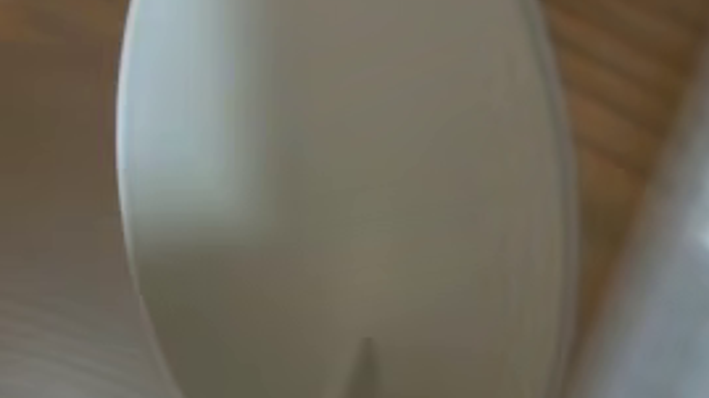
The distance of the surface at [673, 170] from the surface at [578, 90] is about 4.1 centimetres.
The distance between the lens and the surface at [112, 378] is 25.8 centimetres.
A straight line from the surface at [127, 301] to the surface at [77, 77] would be 6.8 centimetres long.
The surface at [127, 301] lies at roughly 25.9 centimetres from the camera.
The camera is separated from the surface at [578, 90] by 27.7 centimetres.
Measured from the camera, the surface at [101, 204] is 25.7 centimetres away.
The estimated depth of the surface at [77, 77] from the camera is 25.5 centimetres.
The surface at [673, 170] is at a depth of 28.1 centimetres.
